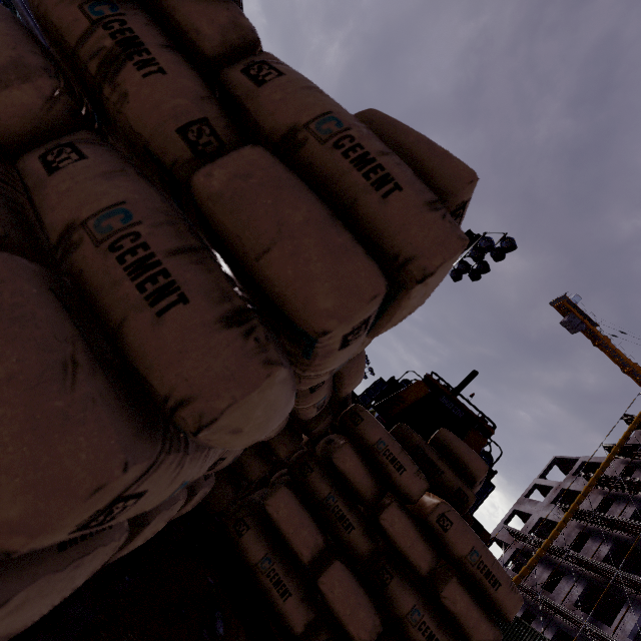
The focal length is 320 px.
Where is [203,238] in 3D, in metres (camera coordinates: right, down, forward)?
(-0.19, -0.14, 0.53)

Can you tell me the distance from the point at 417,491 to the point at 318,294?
1.67 metres

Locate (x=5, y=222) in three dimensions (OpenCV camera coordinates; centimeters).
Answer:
(-48, -15, 49)

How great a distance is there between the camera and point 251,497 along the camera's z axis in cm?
182

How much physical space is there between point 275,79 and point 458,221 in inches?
19.4

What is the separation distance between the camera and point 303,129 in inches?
22.9

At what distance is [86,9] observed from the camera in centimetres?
60

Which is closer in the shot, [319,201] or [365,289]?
[365,289]

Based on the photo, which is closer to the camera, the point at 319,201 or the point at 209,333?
the point at 209,333

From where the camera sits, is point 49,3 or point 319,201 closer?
point 319,201

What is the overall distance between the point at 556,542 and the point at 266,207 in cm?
4019

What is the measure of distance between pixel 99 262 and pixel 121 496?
0.30 m

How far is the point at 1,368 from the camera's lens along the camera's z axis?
351mm

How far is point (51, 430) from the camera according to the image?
1.12 ft

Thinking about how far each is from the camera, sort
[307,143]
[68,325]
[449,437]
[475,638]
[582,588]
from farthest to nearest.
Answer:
[582,588]
[449,437]
[475,638]
[307,143]
[68,325]

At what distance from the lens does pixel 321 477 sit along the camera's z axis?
174 centimetres

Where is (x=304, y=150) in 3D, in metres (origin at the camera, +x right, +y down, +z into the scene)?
(-0.03, -0.30, 0.58)

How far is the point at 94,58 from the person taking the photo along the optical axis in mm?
583

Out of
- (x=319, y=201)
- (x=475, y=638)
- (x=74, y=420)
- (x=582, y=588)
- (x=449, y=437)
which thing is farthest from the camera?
(x=582, y=588)

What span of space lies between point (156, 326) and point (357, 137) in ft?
1.55

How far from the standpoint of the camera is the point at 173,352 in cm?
40

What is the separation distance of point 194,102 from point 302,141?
8.5 inches

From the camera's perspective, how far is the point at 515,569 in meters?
34.3
